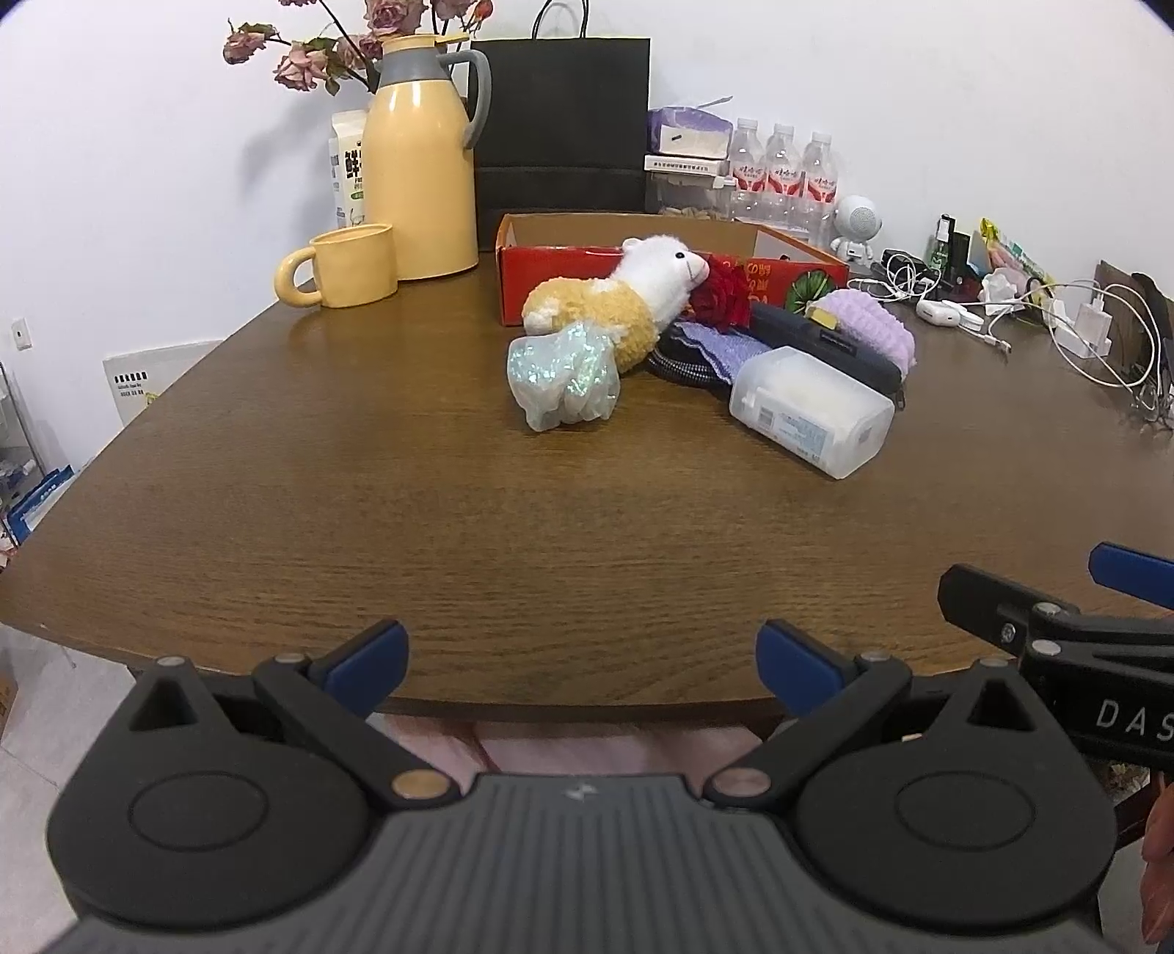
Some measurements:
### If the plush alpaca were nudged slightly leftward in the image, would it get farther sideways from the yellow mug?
No.

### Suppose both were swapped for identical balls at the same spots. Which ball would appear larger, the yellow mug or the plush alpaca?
The plush alpaca.

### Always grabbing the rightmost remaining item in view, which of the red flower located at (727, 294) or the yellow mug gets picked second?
The yellow mug.

